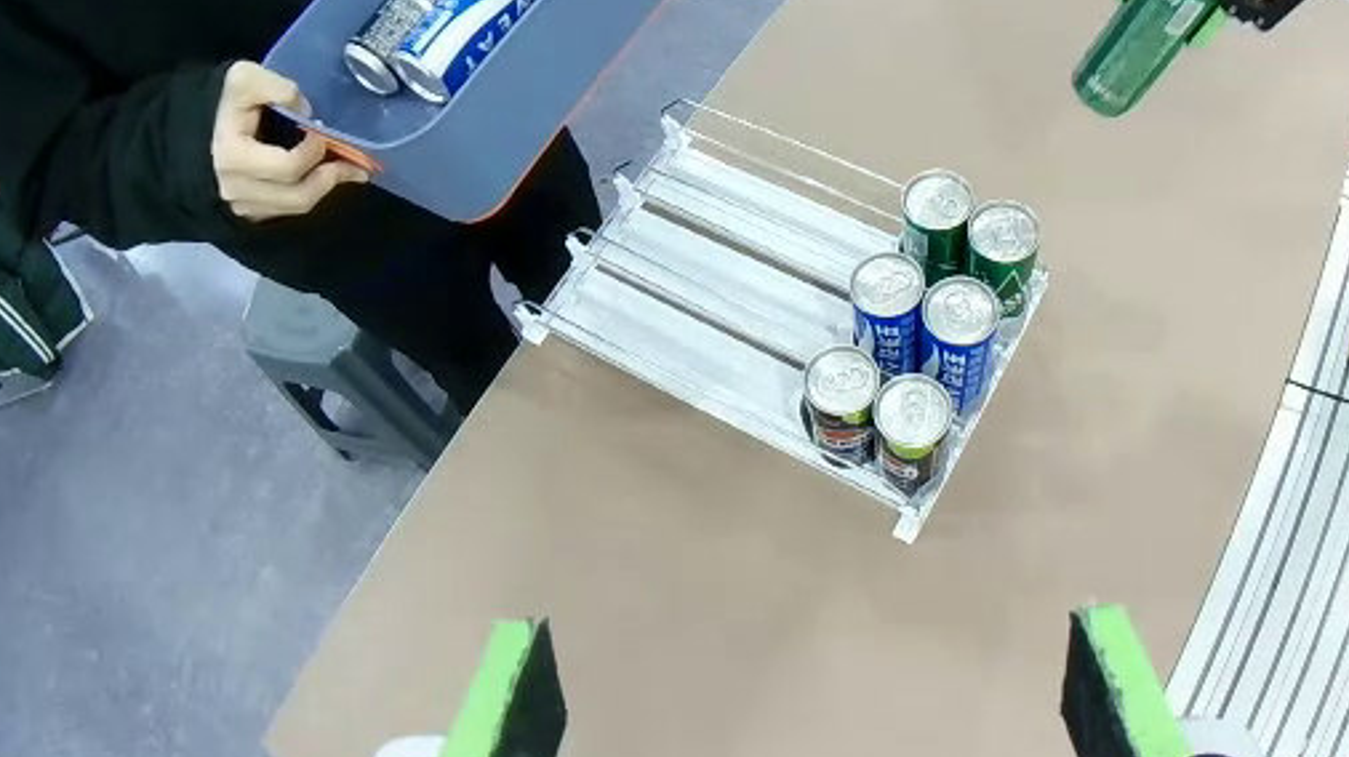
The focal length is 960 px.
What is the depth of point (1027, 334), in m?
0.776
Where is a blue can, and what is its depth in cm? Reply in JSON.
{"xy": [470, 19], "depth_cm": 59.5}
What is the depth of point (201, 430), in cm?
179.9
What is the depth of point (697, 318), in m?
0.806
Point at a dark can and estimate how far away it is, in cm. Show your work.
Position in the image: (913, 406)
Opposite edges: (878, 435), (945, 435)
Size in pixels = 945 − 878 = 67 px
True size ≈ 4.4 cm
Depth = focal length × true size / size in pixels = 960 × 4.4 / 67 = 63.0 cm
